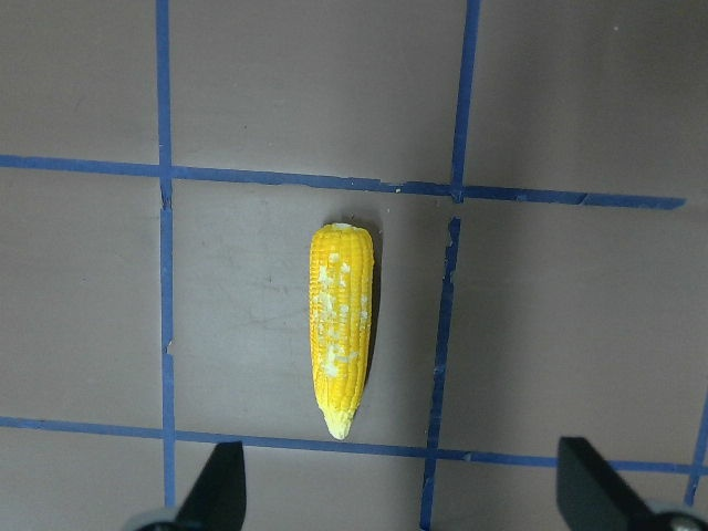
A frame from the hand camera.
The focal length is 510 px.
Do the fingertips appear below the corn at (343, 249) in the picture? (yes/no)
yes
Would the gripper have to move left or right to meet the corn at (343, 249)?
left
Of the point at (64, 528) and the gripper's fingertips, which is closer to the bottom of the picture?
the point at (64, 528)
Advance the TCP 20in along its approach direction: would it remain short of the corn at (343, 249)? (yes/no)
no
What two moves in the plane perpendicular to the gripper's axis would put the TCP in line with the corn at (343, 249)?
left by 1.0in / up by 1.6in
